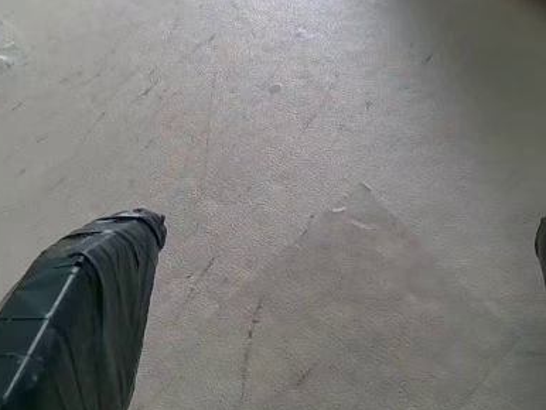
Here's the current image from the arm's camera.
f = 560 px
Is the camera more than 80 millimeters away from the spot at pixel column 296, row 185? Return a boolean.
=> true
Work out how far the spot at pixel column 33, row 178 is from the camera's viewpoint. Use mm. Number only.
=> 155
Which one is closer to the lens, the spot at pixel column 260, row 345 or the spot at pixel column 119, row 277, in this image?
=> spot at pixel column 119, row 277
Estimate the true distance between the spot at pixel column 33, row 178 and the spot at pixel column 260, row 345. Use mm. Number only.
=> 83
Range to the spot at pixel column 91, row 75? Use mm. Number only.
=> 175
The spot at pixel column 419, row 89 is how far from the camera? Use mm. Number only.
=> 147
